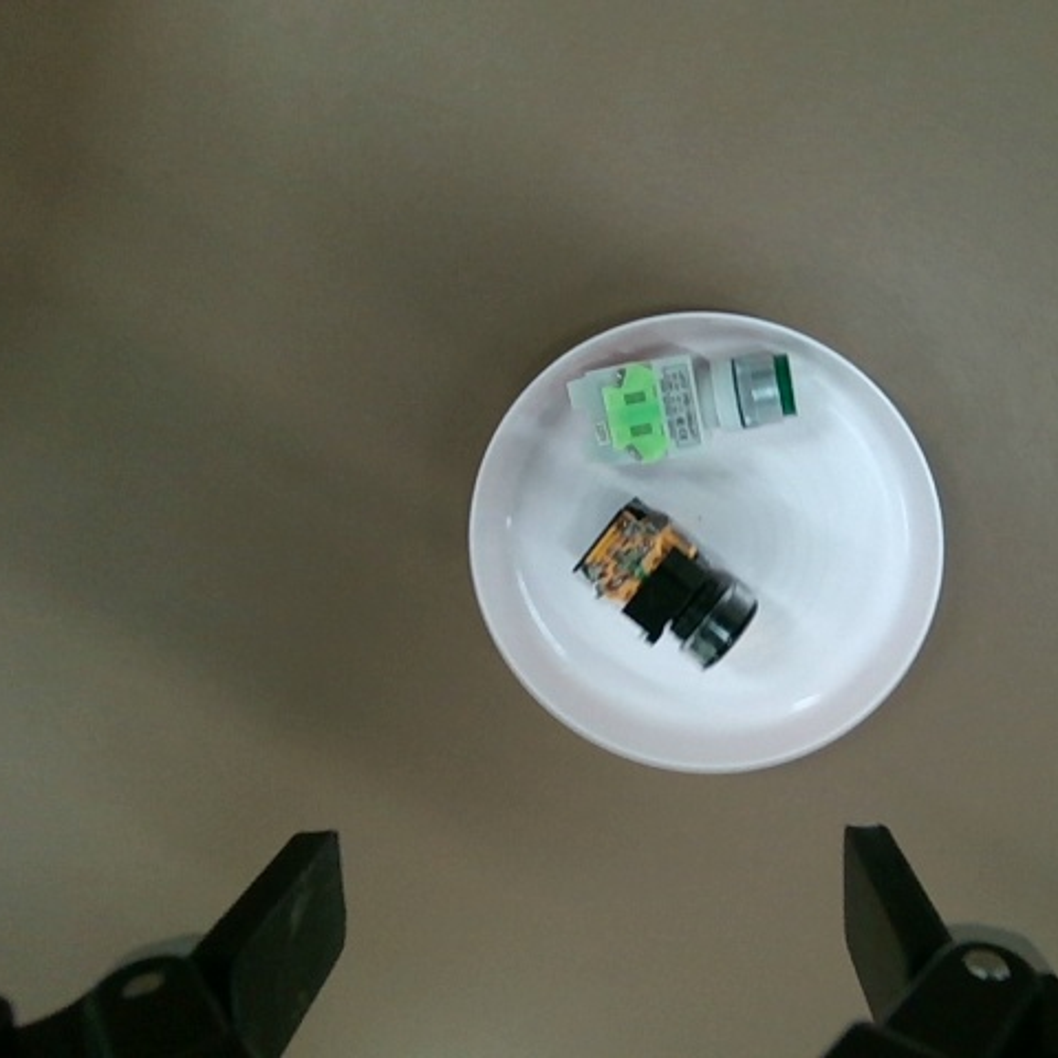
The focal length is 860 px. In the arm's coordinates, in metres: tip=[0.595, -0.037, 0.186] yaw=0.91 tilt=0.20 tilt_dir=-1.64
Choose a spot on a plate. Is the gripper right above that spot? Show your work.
Plate: at (812, 505)
Going straight down, the gripper lands at: (689, 590)
Gap right in the picture ≈ 0.046 m
Gap up in the picture ≈ 0.029 m
Picture right, in the arm's axes = (cos(yaw), sin(yaw)) = (cos(0.91), sin(0.91)) = (0.614, 0.790)
Picture up, in the arm's axes = (-sin(yaw), cos(yaw)) = (-0.790, 0.614)
Move = gap right × picture right + gap up × picture up = 0.046 × (0.614, 0.790) + 0.029 × (-0.790, 0.614) = (0.005, 0.054) m
Goal = tip + move = (0.595, -0.037) + (0.005, 0.054) = (0.600, 0.017) m
Length of the move = √(0.005² + 0.054²) = 0.054 m
Lined up (within 0.02 m)? 0.054 ≥ 0.02, so no
